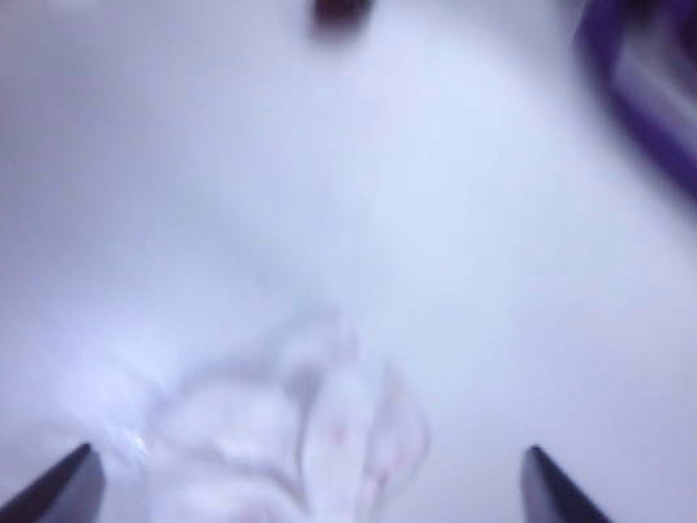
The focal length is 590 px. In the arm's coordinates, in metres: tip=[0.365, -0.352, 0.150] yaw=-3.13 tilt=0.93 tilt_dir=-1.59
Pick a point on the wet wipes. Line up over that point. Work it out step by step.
Wet wipes: at (292, 436)
Where the gripper would land: (317, 469)
Offset right in the image ≈ -0.009 m
Offset up in the image ≈ 0.010 m
Image right, in the arm's axes = (cos(yaw), sin(yaw)) = (cos(-3.13), sin(-3.13)) = (-1.000, -0.012)
Image up, in the arm's axes = (-sin(yaw), cos(yaw)) = (0.012, -1.000)
Move = offset right × image right + offset up × image up = -0.009 × (-1.000, -0.012) + 0.010 × (0.012, -1.000) = (0.009, -0.010) m
New position = tip + move = (0.365, -0.352) + (0.009, -0.010) = (0.374, -0.362) m
Distance to move = √(0.009² + (-0.010)²) = 0.013 m
Lined up before the move (within 0.02 m)? 0.013 < 0.02, so yes
